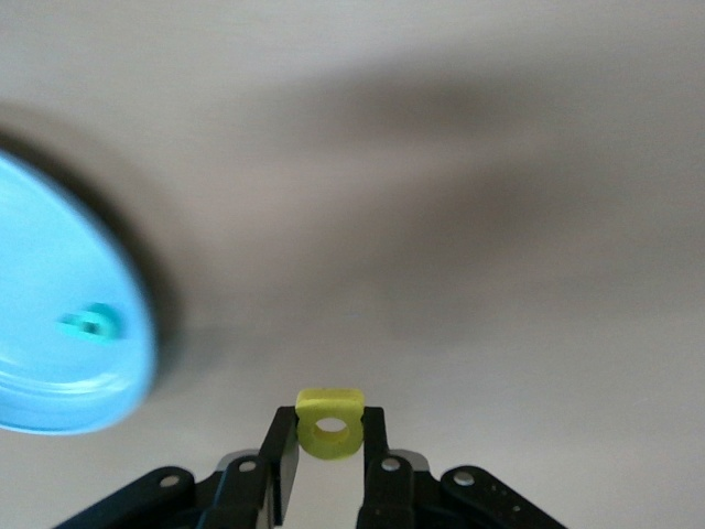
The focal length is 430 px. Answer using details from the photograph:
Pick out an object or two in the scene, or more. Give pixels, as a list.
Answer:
- yellow letter (329, 421)

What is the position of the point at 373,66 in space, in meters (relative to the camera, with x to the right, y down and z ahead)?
(0.007, -0.083, 0.175)

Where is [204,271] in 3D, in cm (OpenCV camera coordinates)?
(-8.2, 0.1, 23.2)

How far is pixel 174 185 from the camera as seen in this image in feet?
0.687

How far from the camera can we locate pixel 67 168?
0.211 metres

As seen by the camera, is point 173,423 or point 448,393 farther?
point 173,423

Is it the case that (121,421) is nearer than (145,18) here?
No

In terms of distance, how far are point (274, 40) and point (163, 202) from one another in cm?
9.6

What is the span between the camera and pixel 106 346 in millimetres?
256

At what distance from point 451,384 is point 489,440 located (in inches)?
2.16

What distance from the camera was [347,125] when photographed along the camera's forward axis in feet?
0.614

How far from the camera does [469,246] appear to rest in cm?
20.9

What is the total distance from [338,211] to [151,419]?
211 mm

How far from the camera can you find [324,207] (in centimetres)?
20.7

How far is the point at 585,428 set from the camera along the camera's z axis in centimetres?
25.9

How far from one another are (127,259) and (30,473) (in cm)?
25.2

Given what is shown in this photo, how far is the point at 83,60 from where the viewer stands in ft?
0.609

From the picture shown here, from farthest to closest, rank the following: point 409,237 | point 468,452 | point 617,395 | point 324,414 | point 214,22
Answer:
point 468,452, point 617,395, point 409,237, point 214,22, point 324,414
